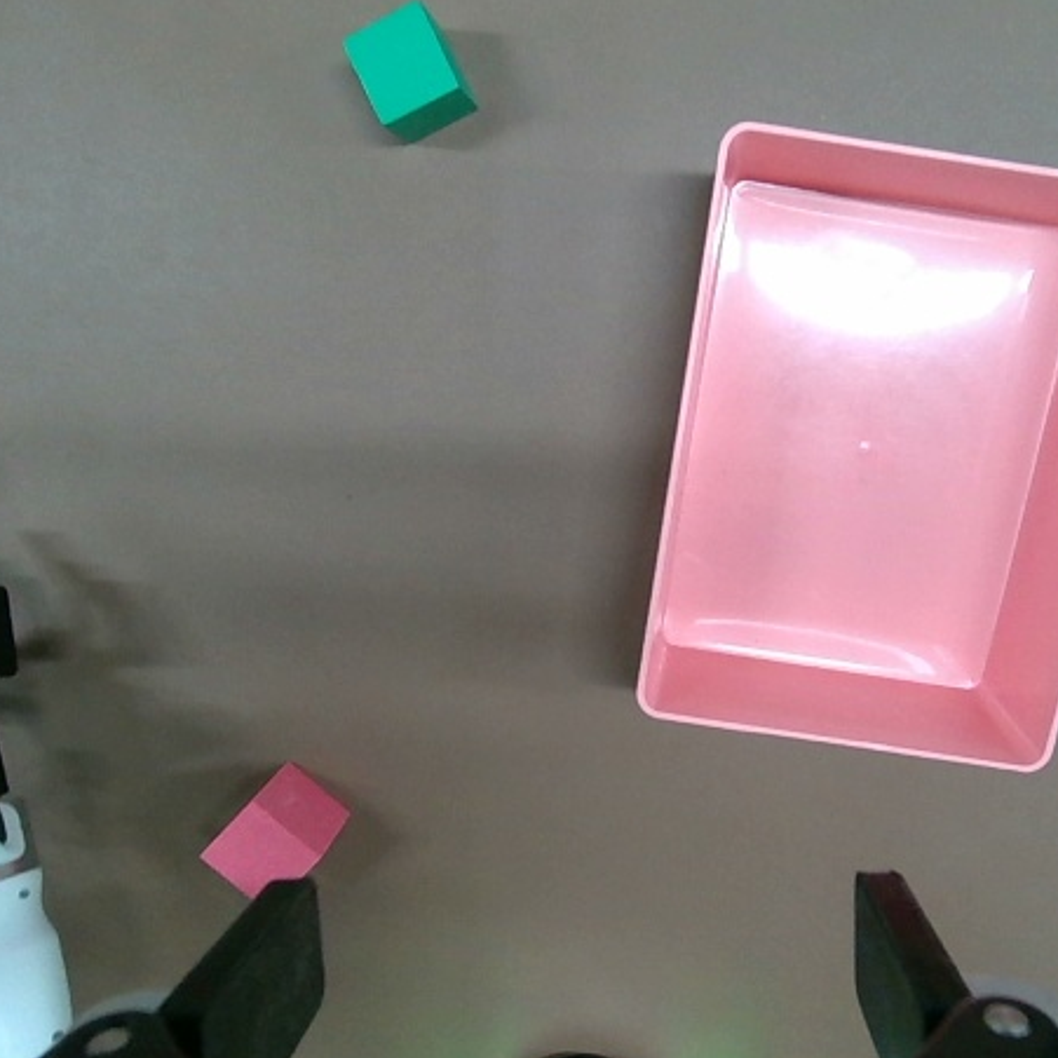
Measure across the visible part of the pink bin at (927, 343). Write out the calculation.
True span ≈ 32.7 cm
Edges: (871, 747), (962, 158)
Span in pixels = √((962 − 871)² + (747 − 158)²) = 596 px
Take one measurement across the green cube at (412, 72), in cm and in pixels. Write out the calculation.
True span ≈ 5.2 cm
Edges: (367, 95), (451, 53)
Span in pixels = √((451 − 367)² + (95 − 53)²) = 94 px
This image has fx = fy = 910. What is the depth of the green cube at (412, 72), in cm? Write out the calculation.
Distance = focal length × true span / span in pixels = 910 × 5.2 / 94 = 50.3 cm
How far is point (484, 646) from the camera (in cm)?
62.7
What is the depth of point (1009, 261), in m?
0.55
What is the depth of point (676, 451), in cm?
49.3
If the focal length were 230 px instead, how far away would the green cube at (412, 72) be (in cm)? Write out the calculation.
Distance = focal length × true span / span in pixels = 230 × 5.2 / 94 = 12.7 cm
